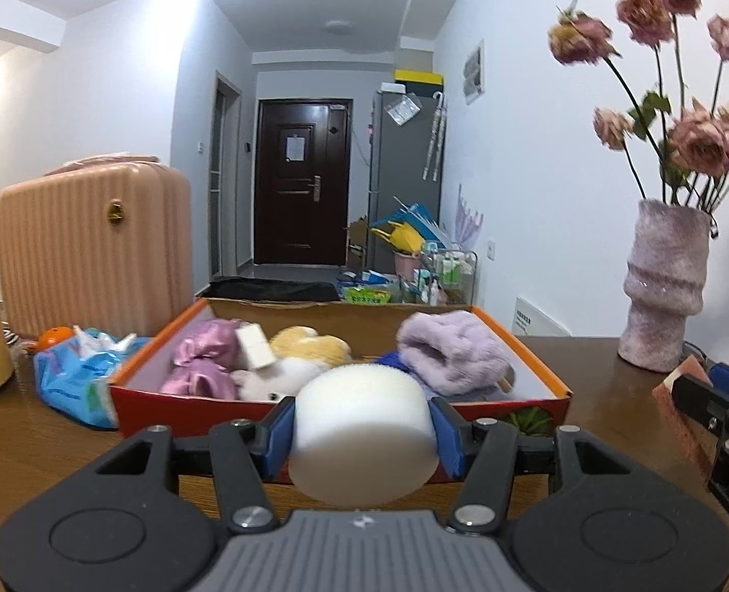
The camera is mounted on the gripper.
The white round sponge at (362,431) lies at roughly 11 cm from the camera.
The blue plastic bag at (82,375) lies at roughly 27 cm from the camera.
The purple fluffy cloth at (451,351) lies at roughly 25 cm from the camera.
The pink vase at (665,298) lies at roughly 40 cm from the camera.
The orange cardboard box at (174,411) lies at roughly 21 cm from the camera.
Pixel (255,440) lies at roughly 10 cm from the camera.
